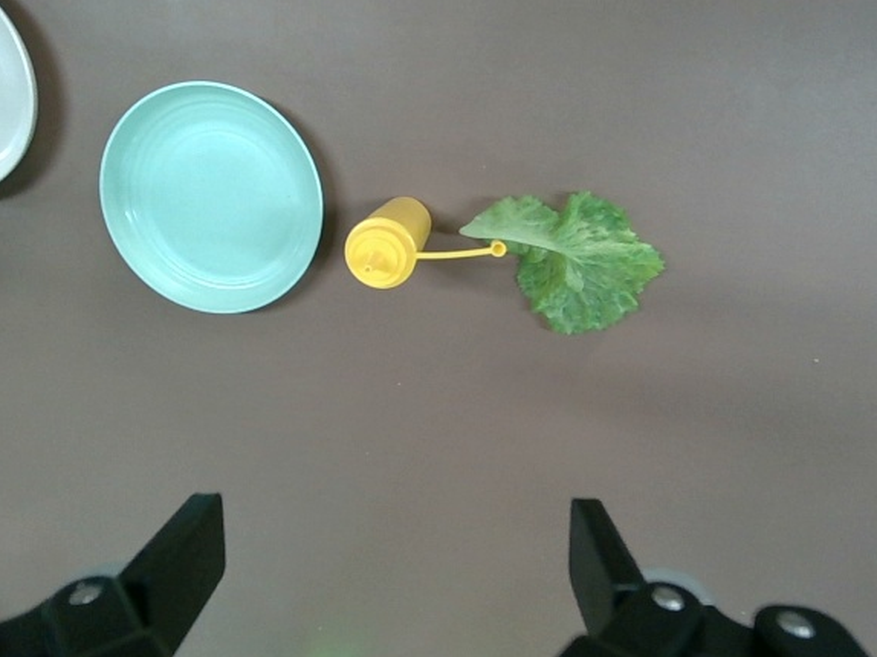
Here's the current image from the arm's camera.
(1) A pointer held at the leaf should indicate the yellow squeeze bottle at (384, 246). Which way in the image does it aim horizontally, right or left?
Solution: Left
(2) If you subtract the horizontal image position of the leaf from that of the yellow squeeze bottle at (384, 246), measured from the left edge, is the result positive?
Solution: No
